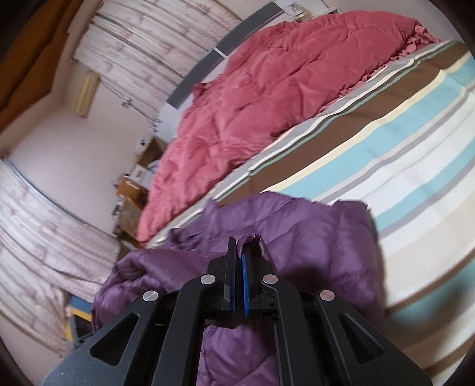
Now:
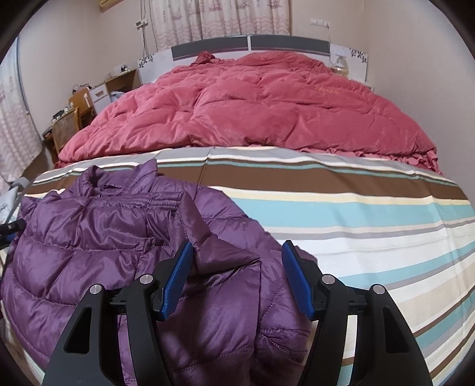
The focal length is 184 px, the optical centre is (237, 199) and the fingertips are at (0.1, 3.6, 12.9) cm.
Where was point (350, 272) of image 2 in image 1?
[404, 193]
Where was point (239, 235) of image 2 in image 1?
[293, 217]
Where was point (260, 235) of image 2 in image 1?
[309, 206]
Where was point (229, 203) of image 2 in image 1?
[277, 197]
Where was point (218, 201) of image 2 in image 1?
[268, 200]
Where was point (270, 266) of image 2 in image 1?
[319, 229]
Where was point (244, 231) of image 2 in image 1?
[296, 211]
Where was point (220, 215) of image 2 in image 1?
[274, 209]
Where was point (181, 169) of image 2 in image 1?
[236, 192]
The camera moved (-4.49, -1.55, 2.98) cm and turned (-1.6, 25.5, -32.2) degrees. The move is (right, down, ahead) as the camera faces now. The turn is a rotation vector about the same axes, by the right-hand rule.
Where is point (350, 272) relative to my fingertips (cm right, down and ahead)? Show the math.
Match in image 1: (404, 193)
Lens distortion: too large to triangulate
Depth ~ 16.0 cm
Right of the camera ~ 12.2 cm
Down from the camera ~ 7.9 cm
Offset = (right, down, depth) - fingertips = (12.2, 7.9, 16.0) - (0.1, 3.6, 12.9) = (12.1, 4.3, 3.1) cm
If I closed now, would that point be between the fingertips? no
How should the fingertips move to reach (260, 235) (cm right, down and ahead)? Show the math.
Match in image 1: (309, 206)
Lens distortion: small
With the camera's turn undone = (309, 206) rotated by (1.6, -25.5, 32.2) degrees = (215, 214)
Shift in x = 215 - 260 = -45 px
Pixels from centre = 215 - 237 = -22 px
Depth = (focal length * move right - pixels from centre * move ahead) / shift = (184 * (-4.49) - (-22) * 2.98) / (-45) = (-826.16 - (-65.56)) / (-45) = -760.6 / (-45) = 16.9 cm
Right of the camera = (x - centre x) * depth / focal length = (260 - 237) * 16.9 / 184 = 2.1 cm
Down from the camera = (y - centre y) * depth / focal length = (235 - 199) * 16.9 / 184 = 3.3 cm
Offset = (right, down, depth) - fingertips = (2.1, 3.3, 16.9) - (0.1, 3.6, 12.9) = (2.0, -0.3, 4.0) cm
If I closed now, would that point be between the fingertips? no
